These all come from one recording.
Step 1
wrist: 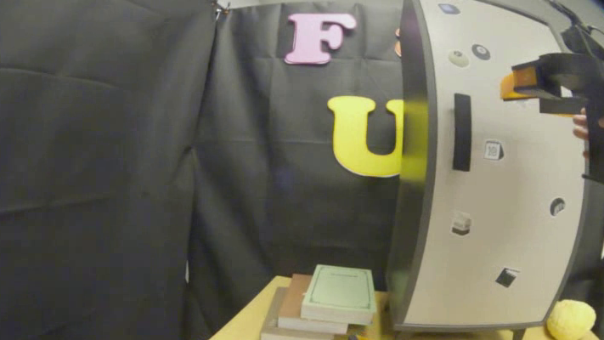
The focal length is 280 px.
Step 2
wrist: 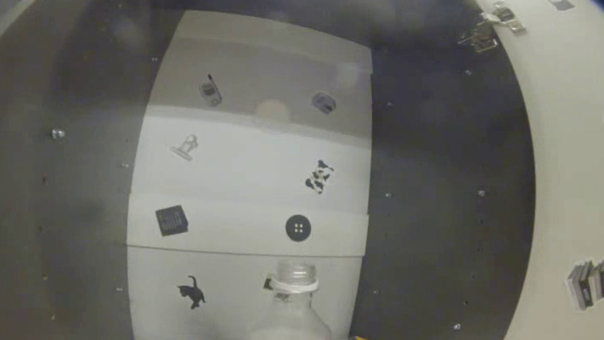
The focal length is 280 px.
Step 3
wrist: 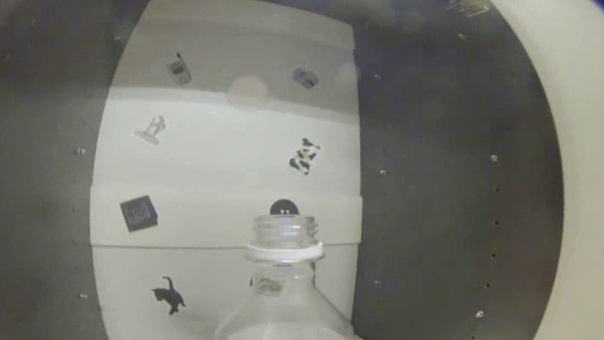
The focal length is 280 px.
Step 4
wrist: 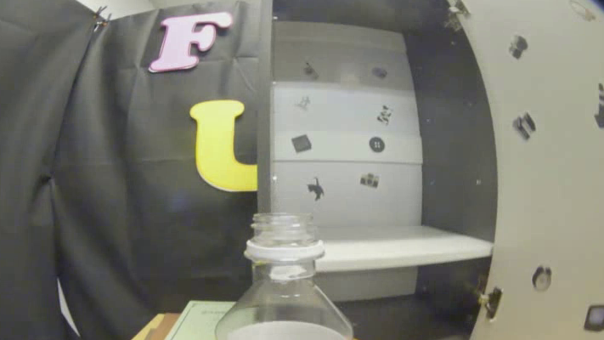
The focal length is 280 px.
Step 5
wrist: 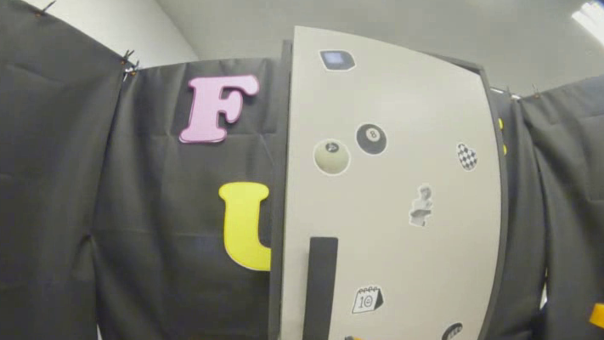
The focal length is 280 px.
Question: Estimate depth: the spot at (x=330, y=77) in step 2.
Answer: 0.465 meters.

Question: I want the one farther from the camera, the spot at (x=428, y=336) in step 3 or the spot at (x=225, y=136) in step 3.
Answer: The spot at (x=225, y=136) in step 3.

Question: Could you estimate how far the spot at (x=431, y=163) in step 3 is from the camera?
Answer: 0.285 meters.

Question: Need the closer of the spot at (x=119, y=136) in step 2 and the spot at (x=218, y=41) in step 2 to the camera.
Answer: The spot at (x=119, y=136) in step 2.

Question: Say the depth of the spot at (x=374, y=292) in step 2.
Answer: 0.365 meters.

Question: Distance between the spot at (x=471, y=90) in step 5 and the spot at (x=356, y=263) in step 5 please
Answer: 0.410 meters.

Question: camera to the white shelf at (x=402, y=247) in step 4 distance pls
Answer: 0.390 meters.

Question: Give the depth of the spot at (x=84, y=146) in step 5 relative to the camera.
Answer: 0.785 meters.

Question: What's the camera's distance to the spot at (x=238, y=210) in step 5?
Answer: 0.869 meters.

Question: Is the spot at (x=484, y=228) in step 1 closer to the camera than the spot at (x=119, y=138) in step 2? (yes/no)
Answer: No.

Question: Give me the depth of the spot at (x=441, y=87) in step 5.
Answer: 0.410 meters.

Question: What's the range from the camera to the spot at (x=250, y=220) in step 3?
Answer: 0.322 meters.

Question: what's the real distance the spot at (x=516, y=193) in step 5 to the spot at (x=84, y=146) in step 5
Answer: 1.698 meters.

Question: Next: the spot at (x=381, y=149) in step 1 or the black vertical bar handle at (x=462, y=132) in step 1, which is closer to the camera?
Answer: The black vertical bar handle at (x=462, y=132) in step 1.

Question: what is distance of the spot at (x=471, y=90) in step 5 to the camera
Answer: 0.420 meters.

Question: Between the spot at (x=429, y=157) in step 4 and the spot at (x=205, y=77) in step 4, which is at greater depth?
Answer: The spot at (x=205, y=77) in step 4.

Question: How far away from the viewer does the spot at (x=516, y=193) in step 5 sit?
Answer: 0.843 meters.

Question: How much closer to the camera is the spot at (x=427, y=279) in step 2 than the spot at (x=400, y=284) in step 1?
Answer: 0.216 meters.

